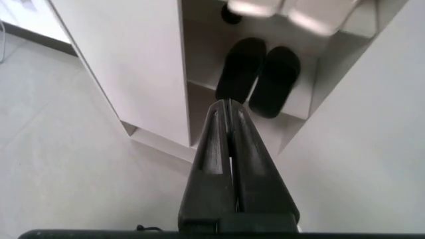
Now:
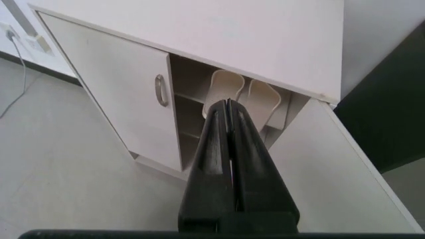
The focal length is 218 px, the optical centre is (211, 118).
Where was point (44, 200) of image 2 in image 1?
[14, 186]
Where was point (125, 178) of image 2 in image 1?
[117, 160]
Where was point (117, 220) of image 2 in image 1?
[104, 212]
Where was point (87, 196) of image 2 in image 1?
[68, 181]
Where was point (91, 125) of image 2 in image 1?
[80, 98]
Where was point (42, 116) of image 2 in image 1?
[25, 90]
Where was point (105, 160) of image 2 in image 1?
[94, 138]
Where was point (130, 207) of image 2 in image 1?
[121, 195]
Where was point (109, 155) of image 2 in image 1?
[99, 132]
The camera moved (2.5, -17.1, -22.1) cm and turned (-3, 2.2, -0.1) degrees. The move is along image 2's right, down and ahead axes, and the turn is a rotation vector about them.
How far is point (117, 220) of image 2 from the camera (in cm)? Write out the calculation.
Match in image 1: (104, 212)
Lens distortion: small
With the camera's turn undone = (104, 212) rotated by (3, -2.2, 0.1) degrees = (96, 200)
Shift in x = 96 − 117 = -21 px
Pixels from centre = 96 − 211 = -115 px
Depth = (focal length × move right − pixels from centre × move ahead) / shift = (218 × 2.5 − (-115) × (-22.1)) / (-21) = (545 − 2541.5) / (-21) = -1996.5 / (-21) = 95.1 cm
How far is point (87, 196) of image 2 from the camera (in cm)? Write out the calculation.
Match in image 1: (68, 181)
Lens distortion: small
With the camera's turn undone = (68, 181) rotated by (3, -2.2, 0.1) degrees = (58, 170)
Shift in x = 58 − 87 = -29 px
Pixels from centre = 58 − 211 = -153 px
Depth = (focal length × move right − pixels from centre × move ahead) / shift = (218 × 2.5 − (-153) × (-22.1)) / (-29) = (545 − 3381.3) / (-29) = -2836.3 / (-29) = 97.8 cm
